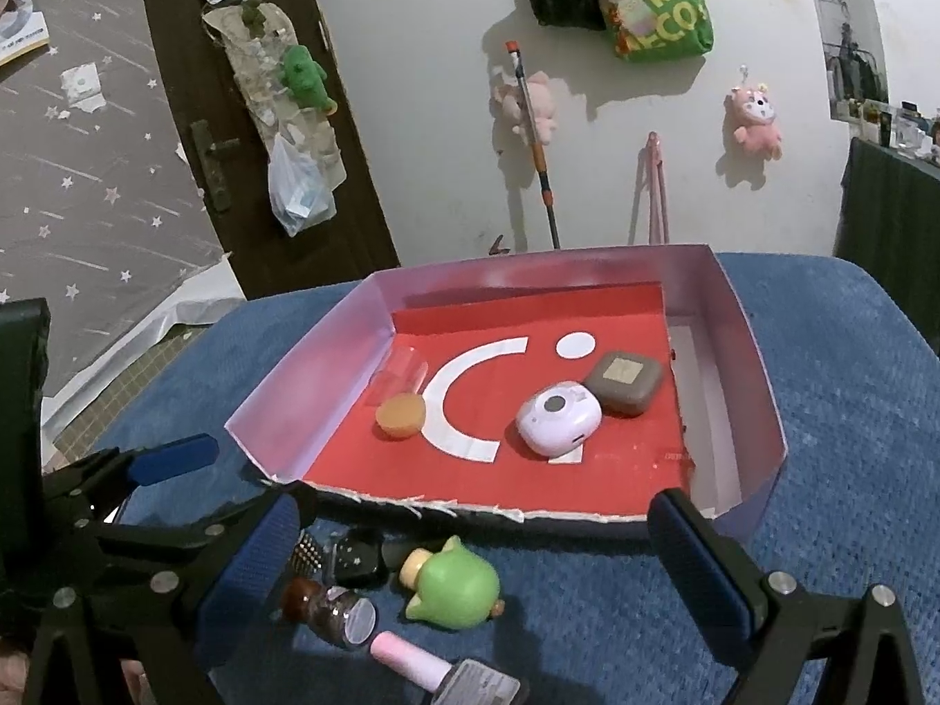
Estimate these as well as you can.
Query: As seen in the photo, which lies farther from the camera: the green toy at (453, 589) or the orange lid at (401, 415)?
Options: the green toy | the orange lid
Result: the orange lid
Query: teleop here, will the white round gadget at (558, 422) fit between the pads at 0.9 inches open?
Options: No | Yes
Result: No
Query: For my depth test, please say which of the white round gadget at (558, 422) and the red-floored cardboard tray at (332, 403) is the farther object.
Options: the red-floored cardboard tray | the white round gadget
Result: the red-floored cardboard tray
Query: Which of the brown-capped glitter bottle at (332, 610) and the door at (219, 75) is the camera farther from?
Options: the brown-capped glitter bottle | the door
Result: the door
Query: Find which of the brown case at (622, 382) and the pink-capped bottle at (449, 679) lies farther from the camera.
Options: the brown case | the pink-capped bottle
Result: the brown case
